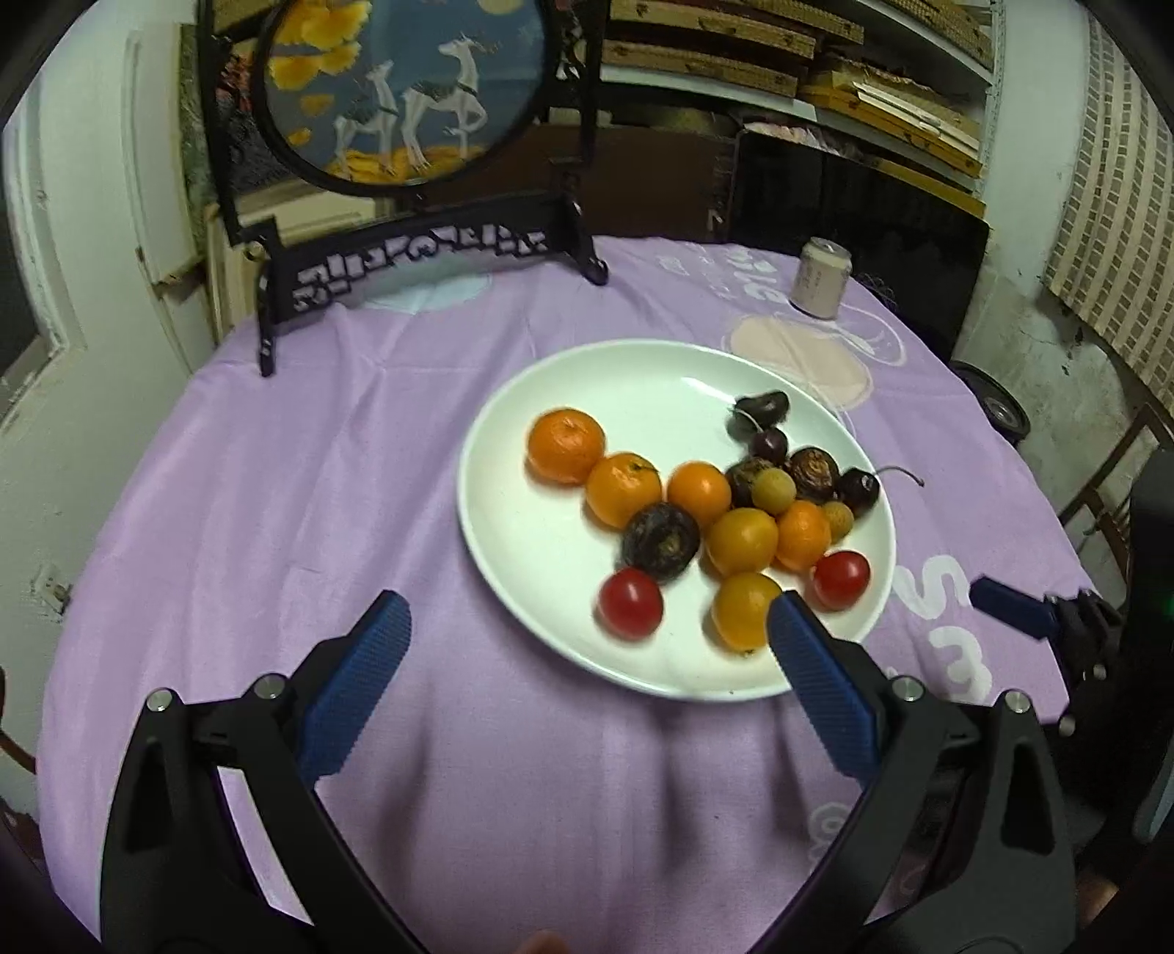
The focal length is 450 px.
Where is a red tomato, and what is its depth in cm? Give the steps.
Location: (629, 597)
Opposite edges: (608, 628), (654, 581)
Apparent span = √((654 - 608)² + (628 - 581)²) = 66 px
Real span ≈ 2.9 cm
Distance = focal length · real span / apparent span = 450 · 2.9 / 66 = 19.8 cm
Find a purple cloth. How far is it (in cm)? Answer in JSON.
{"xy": [507, 796], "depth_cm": 15.1}
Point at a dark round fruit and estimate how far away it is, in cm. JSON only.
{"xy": [662, 538], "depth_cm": 20.7}
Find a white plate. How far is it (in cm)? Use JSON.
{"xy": [662, 398], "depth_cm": 32.0}
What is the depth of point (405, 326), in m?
0.41
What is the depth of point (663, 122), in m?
0.92
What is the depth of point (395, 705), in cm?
17.0
